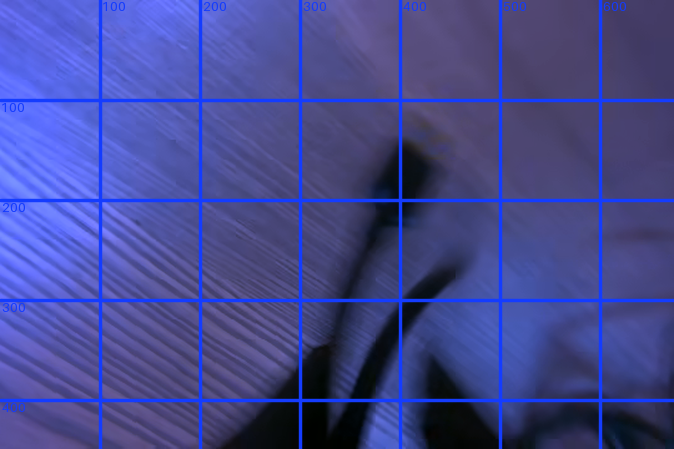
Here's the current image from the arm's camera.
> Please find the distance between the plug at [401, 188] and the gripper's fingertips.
approx. 11.8 centimetres
